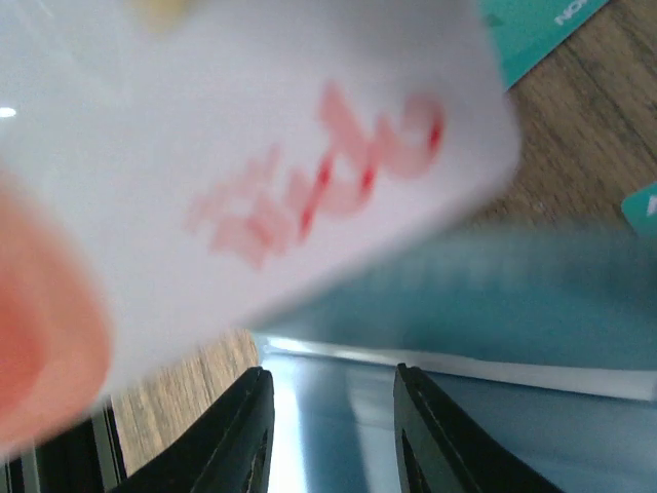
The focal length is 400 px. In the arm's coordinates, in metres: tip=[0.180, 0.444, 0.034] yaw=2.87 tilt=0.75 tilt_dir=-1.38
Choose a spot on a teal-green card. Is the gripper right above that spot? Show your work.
Teal-green card: pixel (640, 205)
Where the gripper would land: (357, 383)
Error right in the picture ≈ 0.070 m
Error up in the picture ≈ 0.042 m
Picture right, in the arm's axes = (cos(yaw), sin(yaw)) = (cos(2.87), sin(2.87)) = (-0.963, 0.268)
Picture up, in the arm's axes = (-sin(yaw), cos(yaw)) = (-0.268, -0.963)
Move = error right × picture right + error up × picture up = 0.070 × (-0.963, 0.268) + 0.042 × (-0.268, -0.963) = (-0.079, -0.022) m
Target = tip + move = (0.180, 0.444) + (-0.079, -0.022) = (0.101, 0.422) m
Length of the move = √((-0.079)² + (-0.022)²) = 0.082 m
Lined up (within 0.02 m)? 0.082 ≥ 0.02, so no
